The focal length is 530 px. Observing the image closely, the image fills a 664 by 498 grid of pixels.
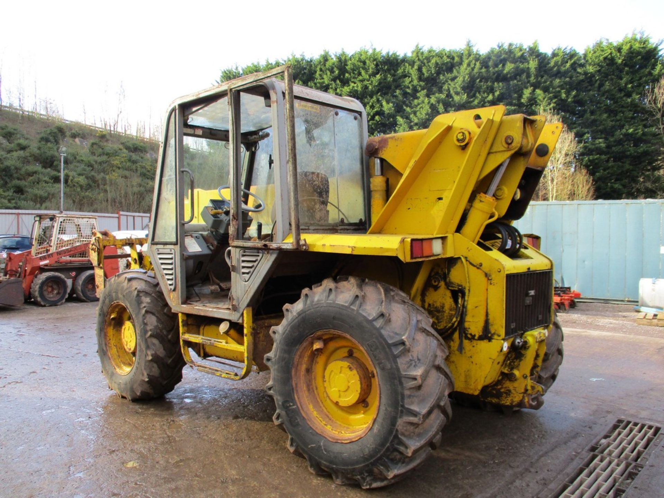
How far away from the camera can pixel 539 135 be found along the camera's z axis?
149 inches

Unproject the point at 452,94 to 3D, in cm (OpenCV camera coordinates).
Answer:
(511, -654, 2220)

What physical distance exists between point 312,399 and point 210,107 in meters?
2.69

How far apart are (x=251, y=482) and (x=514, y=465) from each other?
1.81 metres

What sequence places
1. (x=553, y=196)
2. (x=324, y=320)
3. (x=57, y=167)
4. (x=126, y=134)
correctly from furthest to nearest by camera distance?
(x=126, y=134) → (x=57, y=167) → (x=553, y=196) → (x=324, y=320)

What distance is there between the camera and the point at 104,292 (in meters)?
5.35

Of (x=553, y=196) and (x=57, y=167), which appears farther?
(x=57, y=167)

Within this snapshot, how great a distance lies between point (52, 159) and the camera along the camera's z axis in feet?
117

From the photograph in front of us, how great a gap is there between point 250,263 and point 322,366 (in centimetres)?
96

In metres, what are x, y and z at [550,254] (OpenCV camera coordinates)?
(5.13, 0.13, 12.33)

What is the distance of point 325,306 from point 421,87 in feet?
70.3

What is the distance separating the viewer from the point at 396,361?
3064 mm

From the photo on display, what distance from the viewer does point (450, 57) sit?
78.1ft

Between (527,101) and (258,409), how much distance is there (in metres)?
22.0

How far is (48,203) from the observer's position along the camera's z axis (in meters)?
31.9

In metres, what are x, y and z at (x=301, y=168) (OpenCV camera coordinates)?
(-0.24, -0.63, 4.15)

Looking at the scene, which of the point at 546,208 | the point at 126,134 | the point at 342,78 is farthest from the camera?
the point at 126,134

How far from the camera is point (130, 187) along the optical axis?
3784 centimetres

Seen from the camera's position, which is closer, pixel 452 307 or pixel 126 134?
pixel 452 307

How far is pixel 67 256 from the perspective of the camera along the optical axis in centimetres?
1377

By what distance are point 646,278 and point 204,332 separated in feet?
32.3

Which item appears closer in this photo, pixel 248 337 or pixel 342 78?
pixel 248 337

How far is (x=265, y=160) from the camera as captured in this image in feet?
15.5
